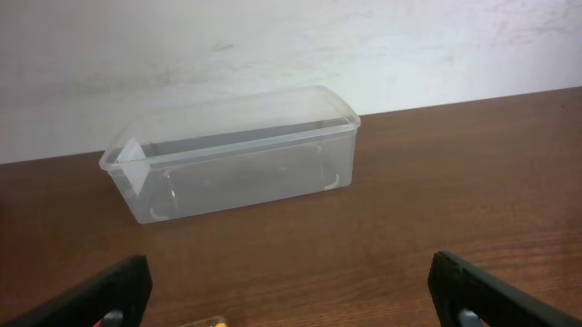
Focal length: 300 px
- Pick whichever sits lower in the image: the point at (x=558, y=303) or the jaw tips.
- the point at (x=558, y=303)
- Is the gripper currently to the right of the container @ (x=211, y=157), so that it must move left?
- yep
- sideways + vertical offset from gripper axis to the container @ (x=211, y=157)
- 3.6 in left and 2.7 in down
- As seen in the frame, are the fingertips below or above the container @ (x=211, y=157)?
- below
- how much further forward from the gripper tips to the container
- 9.3 in
